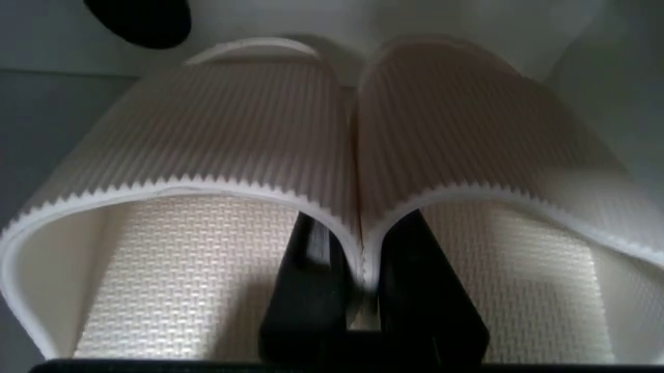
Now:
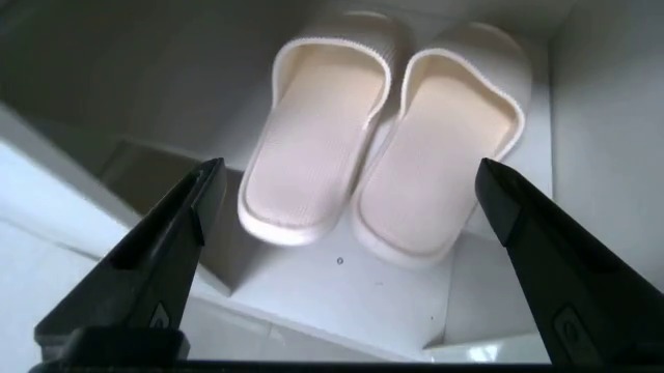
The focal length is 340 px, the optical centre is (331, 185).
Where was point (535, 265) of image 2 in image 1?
on the gripper
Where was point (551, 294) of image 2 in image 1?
on the gripper
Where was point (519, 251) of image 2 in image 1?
on the gripper
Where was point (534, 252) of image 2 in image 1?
on the gripper
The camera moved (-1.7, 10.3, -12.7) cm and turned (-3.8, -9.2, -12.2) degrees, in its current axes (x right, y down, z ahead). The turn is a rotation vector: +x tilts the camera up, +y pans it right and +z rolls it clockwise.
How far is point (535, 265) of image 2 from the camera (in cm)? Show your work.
In image 1: it moves with the camera, so can't triangulate
Depth by eye ≈ 9.1 cm
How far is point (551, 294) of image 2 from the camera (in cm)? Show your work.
In image 1: it moves with the camera, so can't triangulate
Depth by eye ≈ 8.4 cm
